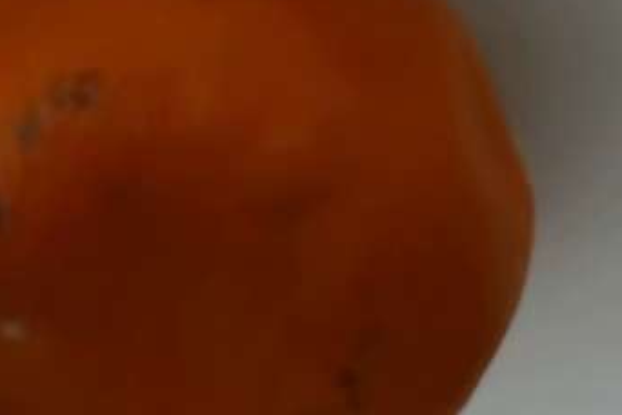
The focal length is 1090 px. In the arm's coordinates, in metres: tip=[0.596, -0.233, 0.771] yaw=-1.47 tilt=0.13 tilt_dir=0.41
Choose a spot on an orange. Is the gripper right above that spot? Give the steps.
Orange: pixel (208, 208)
Going straight down, the gripper lands at: (253, 385)
Error right in the picture ~ -0.005 m
Error up in the picture ~ 0.023 m
Picture right, in the arm's axes = (cos(yaw), sin(yaw)) = (cos(-1.47), sin(-1.47)) = (0.101, -0.995)
Picture up, in the arm's axes = (-sin(yaw), cos(yaw)) = (0.995, 0.101)
Move = error right * picture right + error up * picture up = -0.005 * (0.101, -0.995) + 0.023 * (0.995, 0.101) = (0.022, 0.007) m
New position = tip + move = (0.596, -0.233) + (0.022, 0.007) = (0.618, -0.226) m
Distance to move = sqrt(0.022**2 + 0.007**2) = 0.023 m
Lined up (within 0.02 m)? 0.023 >= 0.02, so no
